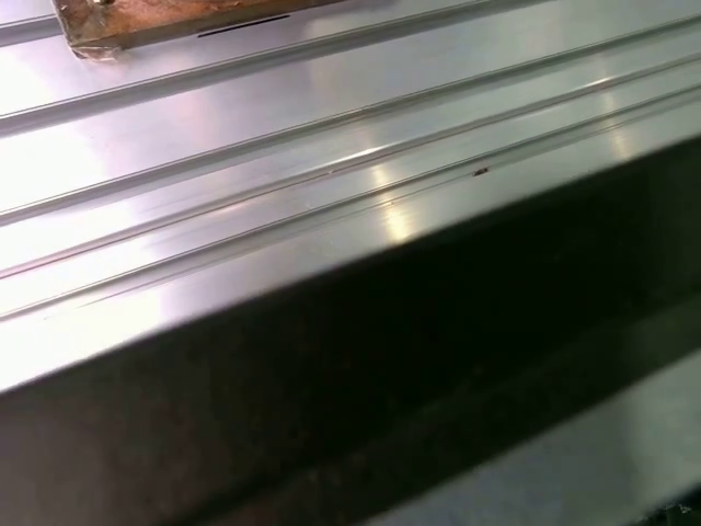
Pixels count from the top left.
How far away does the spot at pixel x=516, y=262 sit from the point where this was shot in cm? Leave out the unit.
20.2
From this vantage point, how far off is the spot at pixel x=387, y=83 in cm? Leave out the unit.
21.5
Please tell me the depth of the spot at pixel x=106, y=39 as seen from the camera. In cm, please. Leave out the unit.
18.3
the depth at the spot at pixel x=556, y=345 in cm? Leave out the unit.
19.4
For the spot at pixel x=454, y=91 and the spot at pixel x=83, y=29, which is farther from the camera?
spot at pixel x=454, y=91
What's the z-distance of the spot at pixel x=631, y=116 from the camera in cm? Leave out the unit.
24.1
